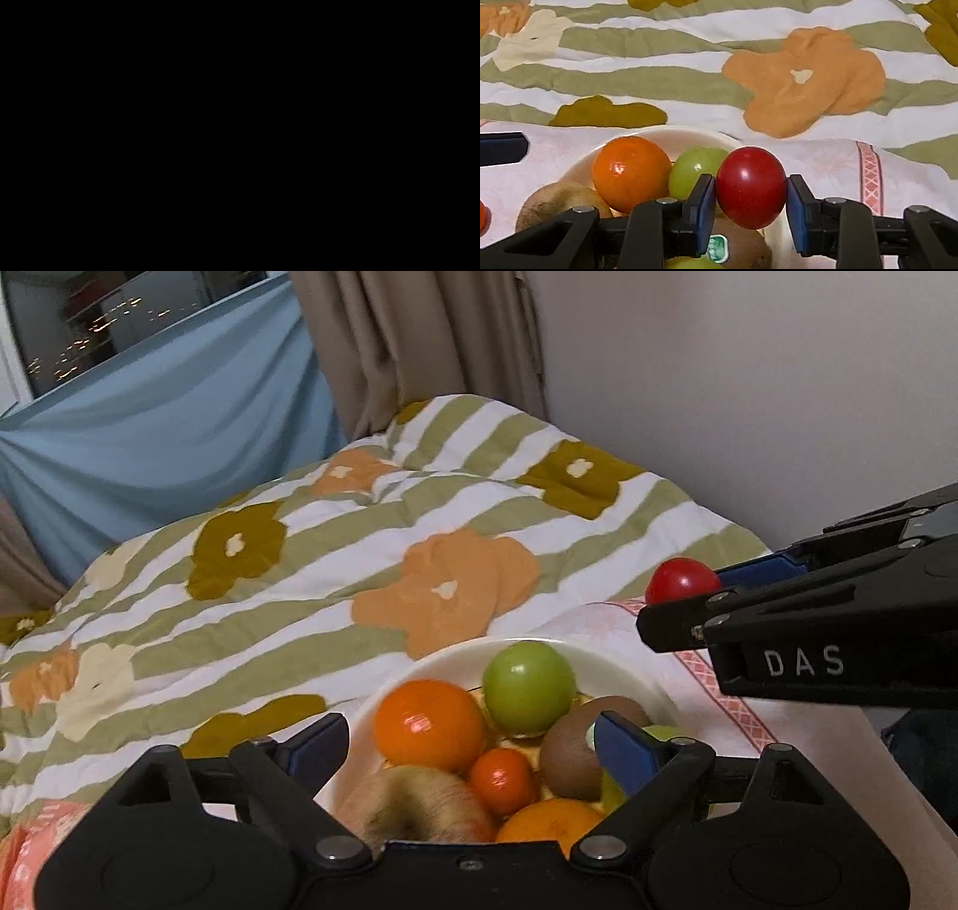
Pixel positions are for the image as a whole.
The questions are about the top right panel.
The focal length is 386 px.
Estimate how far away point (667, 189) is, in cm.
26.5
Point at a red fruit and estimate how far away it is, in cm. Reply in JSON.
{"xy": [751, 187], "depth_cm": 13.2}
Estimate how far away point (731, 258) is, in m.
0.210
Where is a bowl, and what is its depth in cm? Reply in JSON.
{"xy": [578, 170], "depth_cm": 29.2}
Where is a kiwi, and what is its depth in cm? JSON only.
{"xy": [745, 255], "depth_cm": 21.3}
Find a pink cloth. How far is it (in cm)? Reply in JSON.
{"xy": [819, 159], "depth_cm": 30.8}
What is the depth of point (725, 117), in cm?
61.1
